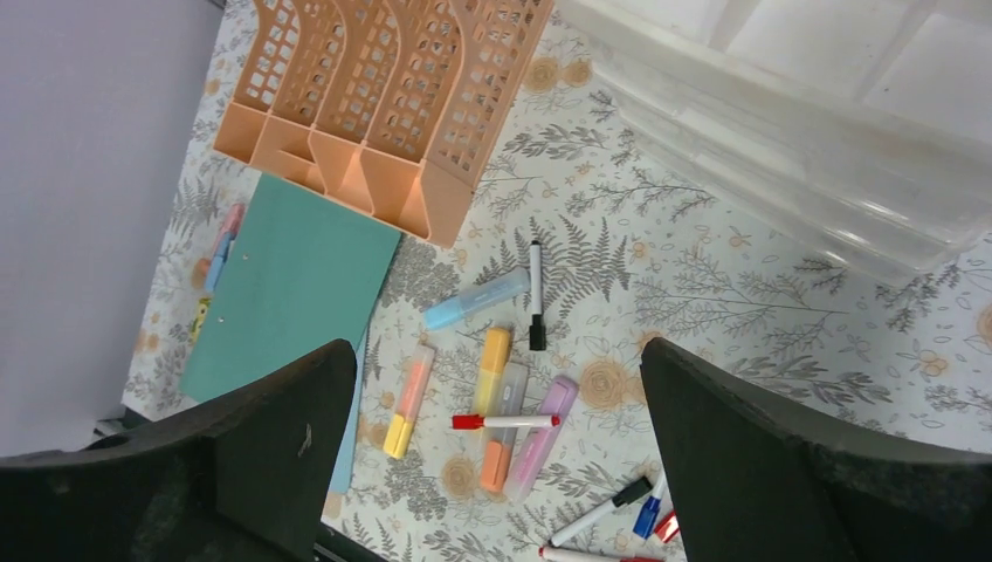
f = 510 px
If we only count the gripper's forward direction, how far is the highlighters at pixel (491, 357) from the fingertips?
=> 172 mm.
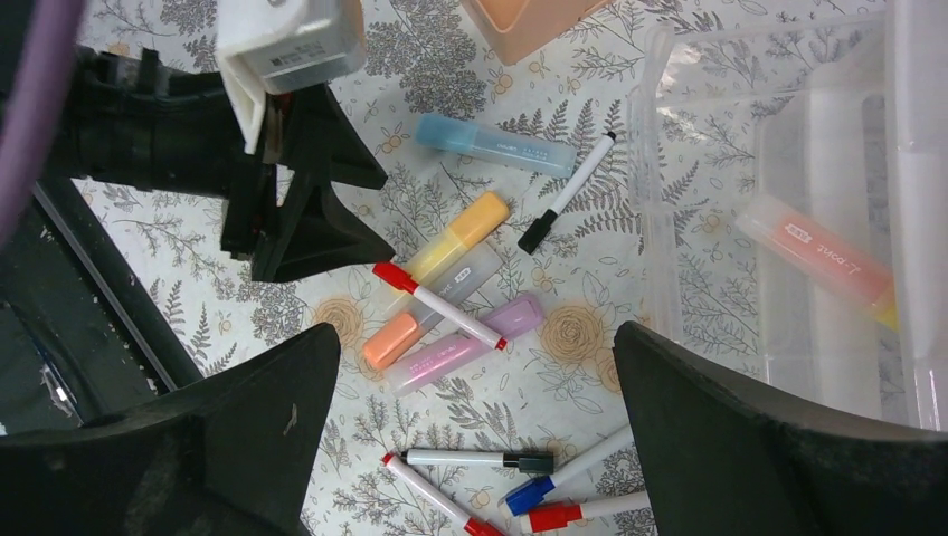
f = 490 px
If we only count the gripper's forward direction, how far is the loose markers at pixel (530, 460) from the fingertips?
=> 27 mm.
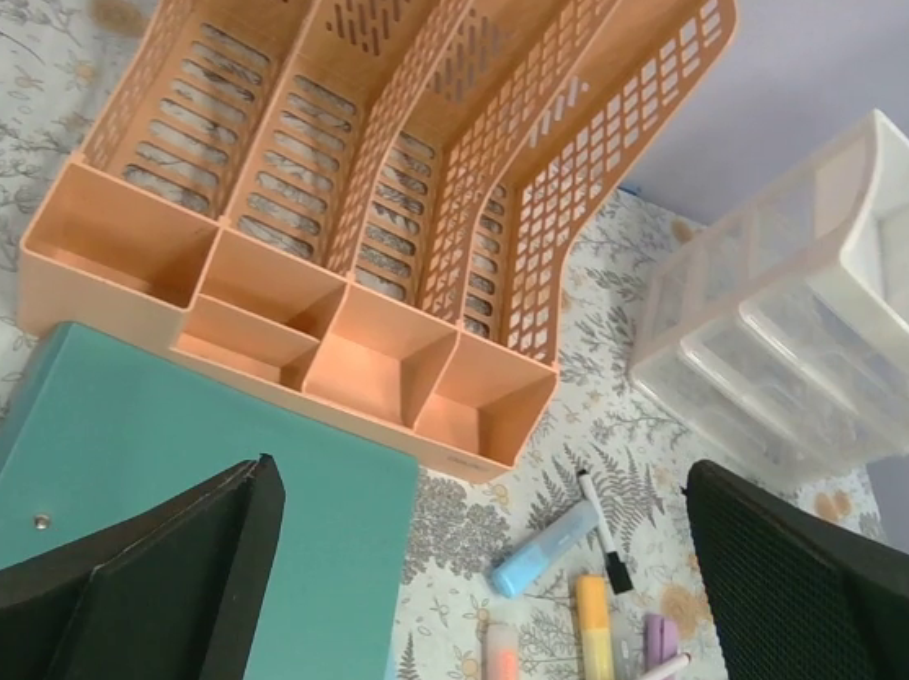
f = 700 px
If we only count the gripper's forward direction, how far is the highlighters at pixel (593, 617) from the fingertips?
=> 119 mm.
